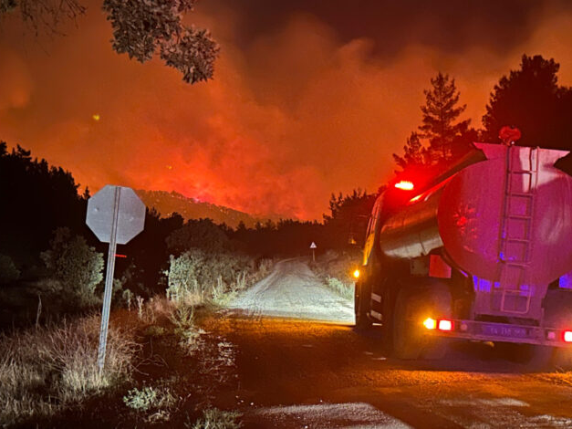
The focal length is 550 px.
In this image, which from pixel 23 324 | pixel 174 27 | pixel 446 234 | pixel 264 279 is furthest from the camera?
pixel 264 279

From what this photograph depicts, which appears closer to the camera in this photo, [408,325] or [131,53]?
[131,53]

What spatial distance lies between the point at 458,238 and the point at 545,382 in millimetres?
2502

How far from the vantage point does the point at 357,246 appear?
609 inches

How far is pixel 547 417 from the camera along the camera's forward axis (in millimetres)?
6269

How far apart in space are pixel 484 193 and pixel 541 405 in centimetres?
362

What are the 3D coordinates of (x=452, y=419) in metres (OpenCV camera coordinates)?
(1.81, 2.23, 6.13)

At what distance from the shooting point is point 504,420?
6.13 meters

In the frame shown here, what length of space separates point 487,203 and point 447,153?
36.7 meters

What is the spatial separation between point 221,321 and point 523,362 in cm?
791

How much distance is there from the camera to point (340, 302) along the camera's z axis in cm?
2466

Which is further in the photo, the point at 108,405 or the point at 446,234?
the point at 446,234

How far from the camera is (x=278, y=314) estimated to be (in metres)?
18.5

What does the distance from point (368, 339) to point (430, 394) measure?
601cm

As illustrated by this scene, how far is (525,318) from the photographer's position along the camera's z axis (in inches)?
379

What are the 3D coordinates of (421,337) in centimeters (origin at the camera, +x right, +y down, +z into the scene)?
(236, 215, 983)

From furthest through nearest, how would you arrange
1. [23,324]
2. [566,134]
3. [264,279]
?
1. [264,279]
2. [566,134]
3. [23,324]

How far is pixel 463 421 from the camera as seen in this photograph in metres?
6.07

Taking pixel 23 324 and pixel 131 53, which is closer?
pixel 131 53

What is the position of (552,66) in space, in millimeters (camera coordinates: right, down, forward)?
(15836, -8824, 33726)

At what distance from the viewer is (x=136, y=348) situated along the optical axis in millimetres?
10177

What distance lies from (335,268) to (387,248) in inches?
1057

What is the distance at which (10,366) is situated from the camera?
767 centimetres
